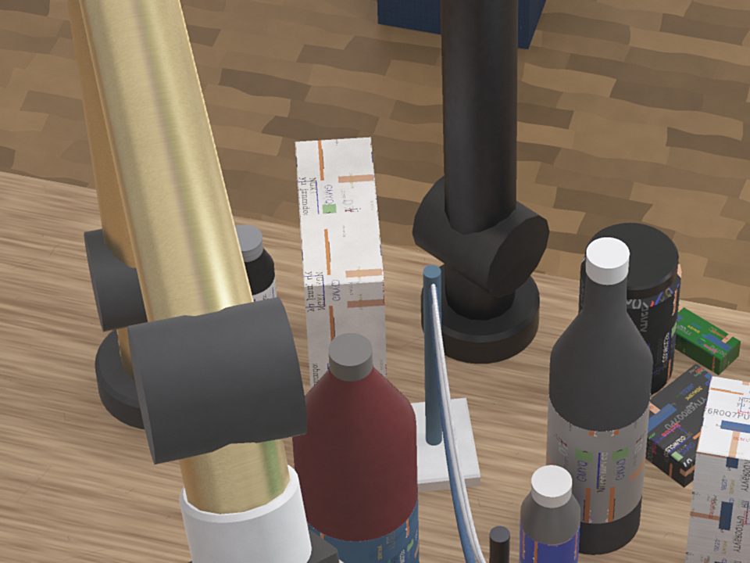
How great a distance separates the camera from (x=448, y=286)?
84.41 inches

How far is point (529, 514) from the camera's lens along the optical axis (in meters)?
1.939

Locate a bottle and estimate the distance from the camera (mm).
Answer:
(550, 519), 1931 mm

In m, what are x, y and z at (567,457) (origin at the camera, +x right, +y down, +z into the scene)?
(0.145, 0.132, 1.950)

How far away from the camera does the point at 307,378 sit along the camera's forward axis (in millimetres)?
2156

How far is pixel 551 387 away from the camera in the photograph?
1924 mm

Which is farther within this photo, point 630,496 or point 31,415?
point 31,415

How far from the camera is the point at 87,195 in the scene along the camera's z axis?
7.582ft

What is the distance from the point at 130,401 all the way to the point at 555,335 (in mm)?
364

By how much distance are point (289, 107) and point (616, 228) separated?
162.6cm

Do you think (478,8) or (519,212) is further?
(519,212)

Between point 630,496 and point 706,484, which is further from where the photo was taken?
point 630,496

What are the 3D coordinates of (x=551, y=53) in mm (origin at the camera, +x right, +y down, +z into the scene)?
(253, -327, 3723)

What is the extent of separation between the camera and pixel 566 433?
6.338 ft

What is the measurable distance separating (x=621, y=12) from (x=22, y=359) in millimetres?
1789

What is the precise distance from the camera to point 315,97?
3671 mm

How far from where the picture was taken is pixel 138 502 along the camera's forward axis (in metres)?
2.071
